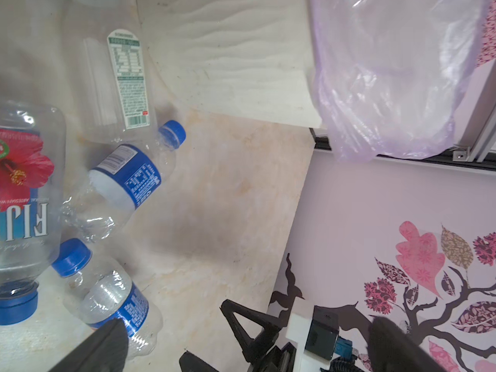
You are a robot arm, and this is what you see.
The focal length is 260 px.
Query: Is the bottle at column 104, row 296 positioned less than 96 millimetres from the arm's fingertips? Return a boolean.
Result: False
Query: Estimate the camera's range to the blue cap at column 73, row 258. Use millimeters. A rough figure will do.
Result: Approx. 240 millimetres
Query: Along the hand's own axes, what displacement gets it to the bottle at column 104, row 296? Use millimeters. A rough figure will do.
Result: Left: 139 millimetres; down: 119 millimetres; forward: 125 millimetres
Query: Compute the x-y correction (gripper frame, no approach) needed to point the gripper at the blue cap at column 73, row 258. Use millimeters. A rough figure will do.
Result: Left: 158 millimetres; down: 75 millimetres
